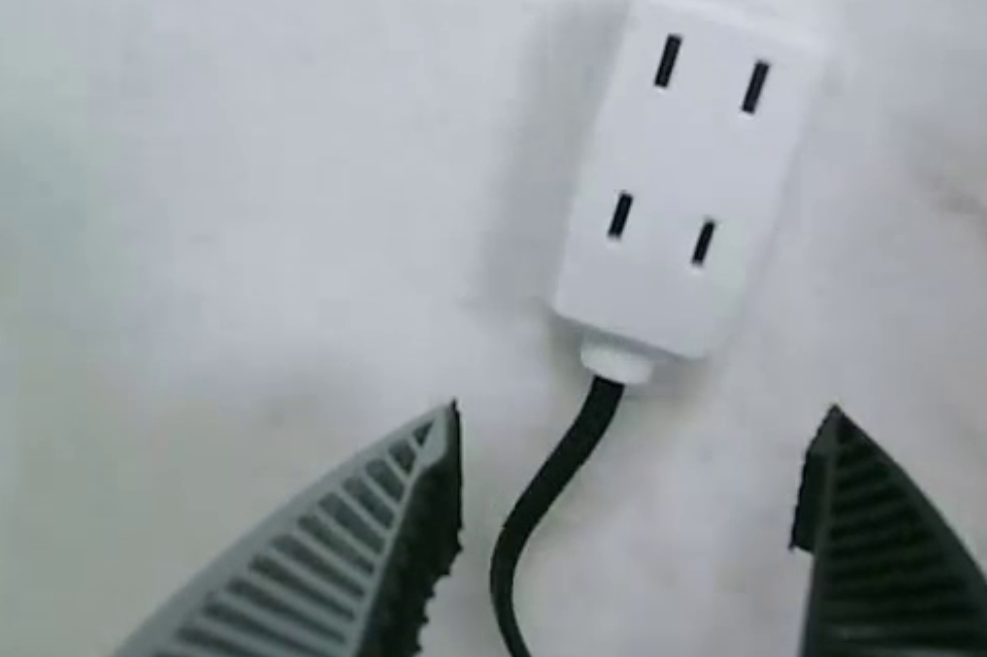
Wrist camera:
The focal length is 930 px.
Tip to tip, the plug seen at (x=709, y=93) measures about 5 centimeters.
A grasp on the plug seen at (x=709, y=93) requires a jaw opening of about 3 centimeters.
